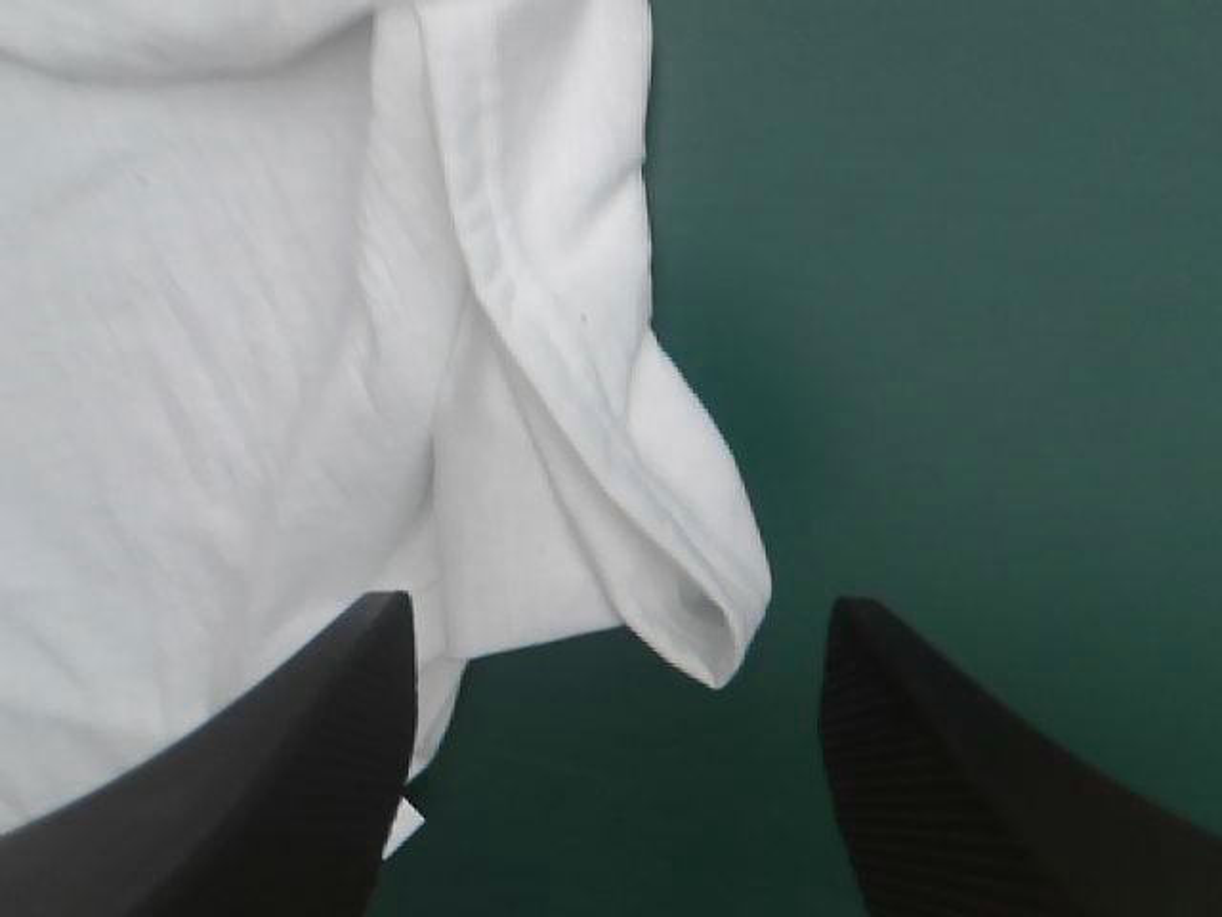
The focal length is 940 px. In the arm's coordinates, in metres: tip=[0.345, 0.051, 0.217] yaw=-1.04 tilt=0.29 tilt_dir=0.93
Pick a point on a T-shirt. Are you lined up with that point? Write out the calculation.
T-shirt: at (669, 554)
Where the gripper would land: (664, 502)
Offset right in the image ≈ 0.001 m
Offset up in the image ≈ -0.014 m
Image right, in the arm's axes = (cos(yaw), sin(yaw)) = (cos(-1.04), sin(-1.04)) = (0.506, -0.862)
Image up, in the arm's axes = (-sin(yaw), cos(yaw)) = (0.862, 0.506)
Move = offset right × image right + offset up × image up = 0.001 × (0.506, -0.862) + (-0.014) × (0.862, 0.506) = (-0.012, -0.008) m
Target = tip + move = (0.345, 0.051) + (-0.012, -0.008) = (0.333, 0.043) m
Length of the move = √((-0.012)² + (-0.008)²) = 0.014 m
Lined up (within 0.02 m)? 0.014 < 0.02, so yes
